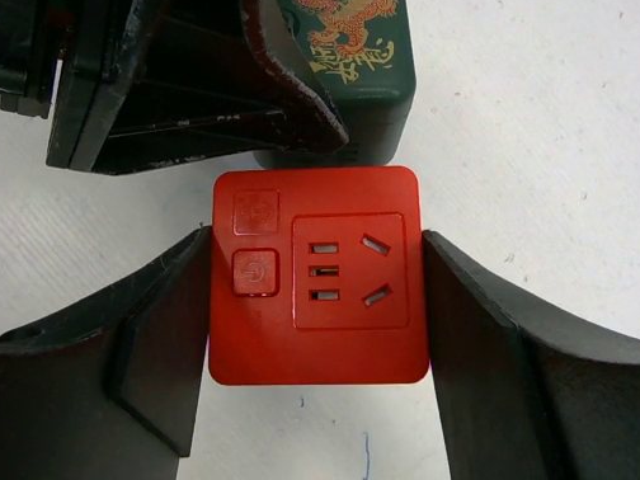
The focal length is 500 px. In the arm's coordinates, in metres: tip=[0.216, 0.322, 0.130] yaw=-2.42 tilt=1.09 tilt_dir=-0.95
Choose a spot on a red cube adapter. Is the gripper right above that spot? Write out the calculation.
Red cube adapter: at (319, 274)
Spot straight below the gripper: (317, 243)
Offset right in the image: about -0.002 m
Offset up in the image: about -0.009 m
Image right, in the arm's axes = (cos(yaw), sin(yaw)) = (cos(-2.42), sin(-2.42)) = (-0.751, -0.661)
Image up, in the arm's axes = (-sin(yaw), cos(yaw)) = (0.661, -0.751)
Move = offset right * image right + offset up * image up = -0.002 * (-0.751, -0.661) + (-0.009) * (0.661, -0.751) = (-0.004, 0.008) m
New position = tip + move = (0.216, 0.322) + (-0.004, 0.008) = (0.212, 0.330) m
Length of the move = sqrt((-0.004)^2 + 0.008^2) = 0.009 m
Lined up (within 0.02 m)? 0.009 < 0.02, so yes
